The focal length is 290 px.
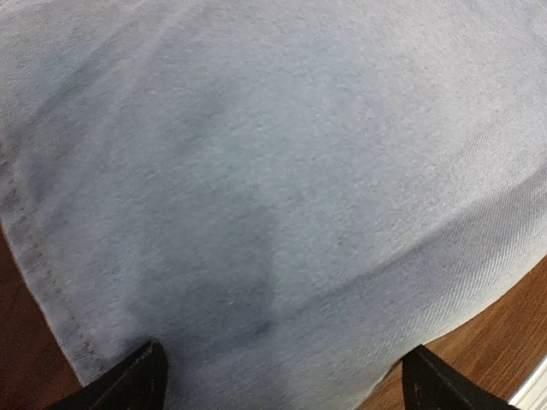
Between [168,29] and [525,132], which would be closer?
[168,29]

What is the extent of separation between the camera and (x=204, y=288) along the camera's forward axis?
9.8 cm

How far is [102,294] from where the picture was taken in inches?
3.74

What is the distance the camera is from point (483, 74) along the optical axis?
0.346 ft

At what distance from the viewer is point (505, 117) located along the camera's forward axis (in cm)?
10.9

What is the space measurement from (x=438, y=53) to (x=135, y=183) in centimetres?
13.7

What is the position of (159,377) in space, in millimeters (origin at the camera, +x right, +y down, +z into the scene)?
(-44, 60, 87)

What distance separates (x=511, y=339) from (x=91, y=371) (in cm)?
22.8

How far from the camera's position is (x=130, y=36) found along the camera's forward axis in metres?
0.088

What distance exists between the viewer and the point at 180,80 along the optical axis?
92 millimetres

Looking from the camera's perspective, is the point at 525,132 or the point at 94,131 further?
the point at 525,132

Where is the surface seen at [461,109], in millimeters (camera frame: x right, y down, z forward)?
(81, -46, 105)

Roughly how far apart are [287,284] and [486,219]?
97 mm

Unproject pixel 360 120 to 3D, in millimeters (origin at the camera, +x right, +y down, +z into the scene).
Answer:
(30, -35, 100)

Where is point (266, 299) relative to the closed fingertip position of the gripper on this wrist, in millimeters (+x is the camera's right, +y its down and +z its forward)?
(-6, -23, 6)

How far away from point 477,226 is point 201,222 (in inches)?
4.64

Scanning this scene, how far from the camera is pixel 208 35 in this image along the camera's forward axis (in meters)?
0.092

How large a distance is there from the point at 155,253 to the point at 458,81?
0.146 m

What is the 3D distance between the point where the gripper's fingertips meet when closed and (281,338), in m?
0.010

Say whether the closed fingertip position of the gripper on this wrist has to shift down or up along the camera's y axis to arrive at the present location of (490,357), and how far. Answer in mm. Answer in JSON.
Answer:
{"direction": "down", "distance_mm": 32}

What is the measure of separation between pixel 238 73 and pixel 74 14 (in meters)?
0.084

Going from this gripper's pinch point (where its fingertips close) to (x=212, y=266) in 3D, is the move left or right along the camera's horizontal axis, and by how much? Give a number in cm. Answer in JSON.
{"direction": "left", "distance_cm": 2.5}

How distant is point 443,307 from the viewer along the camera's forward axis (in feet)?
0.354

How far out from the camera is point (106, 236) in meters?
0.094
